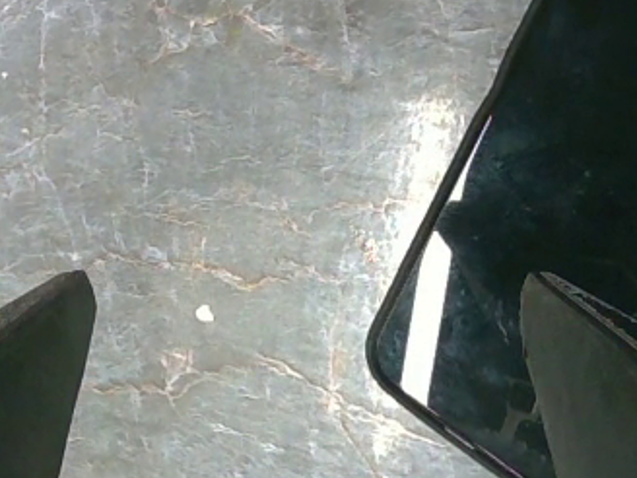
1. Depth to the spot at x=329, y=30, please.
23.3 cm
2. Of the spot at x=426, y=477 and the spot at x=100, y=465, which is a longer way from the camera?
The spot at x=100, y=465
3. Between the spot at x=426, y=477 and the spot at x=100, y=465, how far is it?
13.9 cm
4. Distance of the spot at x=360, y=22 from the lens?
22.8 cm
